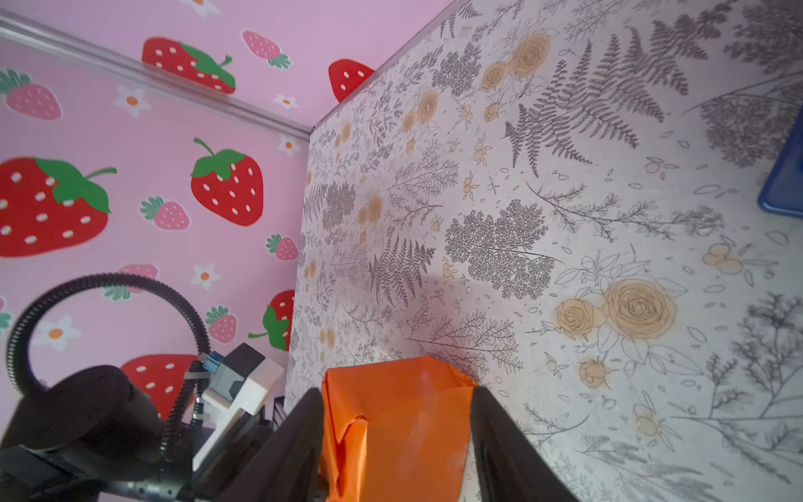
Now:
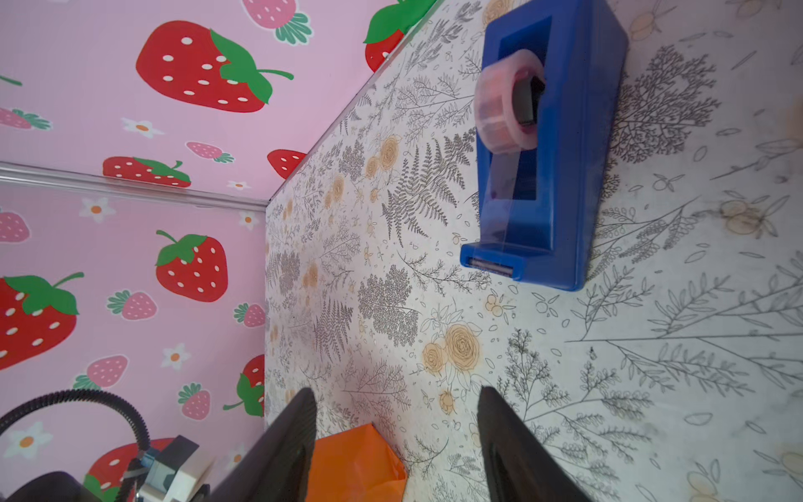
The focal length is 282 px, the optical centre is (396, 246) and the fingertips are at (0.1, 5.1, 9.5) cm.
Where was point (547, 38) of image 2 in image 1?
out of view
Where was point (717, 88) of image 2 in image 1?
out of view
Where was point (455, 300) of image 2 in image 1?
[635, 248]
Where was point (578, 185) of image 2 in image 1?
out of view
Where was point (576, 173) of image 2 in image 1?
out of view
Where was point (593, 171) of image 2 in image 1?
out of view
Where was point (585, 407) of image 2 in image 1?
out of view
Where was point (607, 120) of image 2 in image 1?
out of view
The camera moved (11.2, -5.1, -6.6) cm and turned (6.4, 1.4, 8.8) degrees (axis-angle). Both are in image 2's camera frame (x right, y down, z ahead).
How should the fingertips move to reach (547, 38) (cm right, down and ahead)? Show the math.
Match in image 1: out of view, so can't triangulate
Estimated depth ≈ 15.3 cm
Right of the camera ≈ 8.2 cm
Down from the camera ≈ -10.6 cm
Offset = (right, down, depth) − fingertips = (8.2, -10.6, 15.3) − (0.1, 5.1, 9.5) = (8.1, -15.7, 5.8) cm
Between the fingers? no
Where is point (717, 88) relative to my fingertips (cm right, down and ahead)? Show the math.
Match in image 1: out of view, so can't triangulate
Estimated depth ≈ 14.4 cm
Right of the camera ≈ 16.5 cm
Down from the camera ≈ -7.5 cm
Offset = (right, down, depth) − fingertips = (16.5, -7.5, 14.4) − (0.1, 5.1, 9.5) = (16.4, -12.6, 4.9) cm
Between the fingers? no
